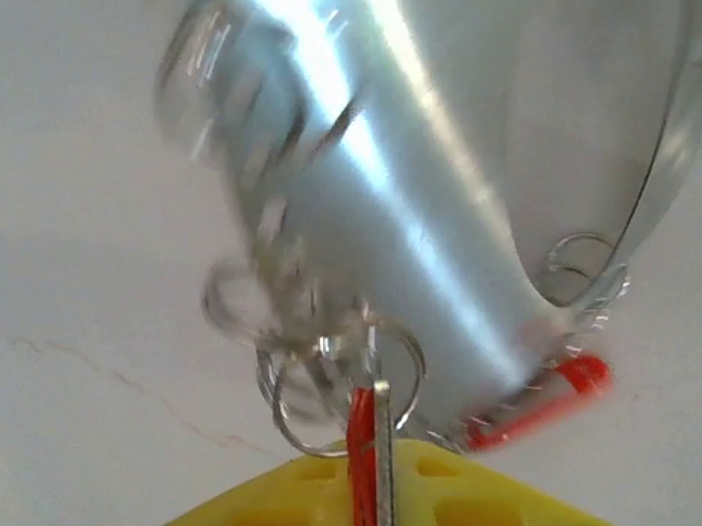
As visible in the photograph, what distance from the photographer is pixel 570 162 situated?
0.564 ft

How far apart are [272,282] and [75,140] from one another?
0.114 metres

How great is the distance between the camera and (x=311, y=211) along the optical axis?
20.0 centimetres

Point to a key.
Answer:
(369, 496)

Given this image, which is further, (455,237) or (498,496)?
(455,237)

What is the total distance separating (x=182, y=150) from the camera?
0.232 metres

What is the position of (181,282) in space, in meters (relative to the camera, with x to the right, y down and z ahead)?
(-0.069, 0.008, 0.246)

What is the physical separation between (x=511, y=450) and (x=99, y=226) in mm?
190

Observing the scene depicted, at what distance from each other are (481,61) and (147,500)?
243mm

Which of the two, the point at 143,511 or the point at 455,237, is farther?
the point at 143,511

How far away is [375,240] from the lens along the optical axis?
0.193 m

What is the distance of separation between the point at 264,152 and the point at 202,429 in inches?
4.98

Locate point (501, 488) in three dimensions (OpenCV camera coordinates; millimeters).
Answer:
(19, 28, 74)

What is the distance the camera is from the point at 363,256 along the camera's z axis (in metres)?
0.196

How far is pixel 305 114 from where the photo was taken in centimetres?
19.3

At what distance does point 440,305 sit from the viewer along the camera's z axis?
19.0 cm

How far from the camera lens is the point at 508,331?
0.185 m
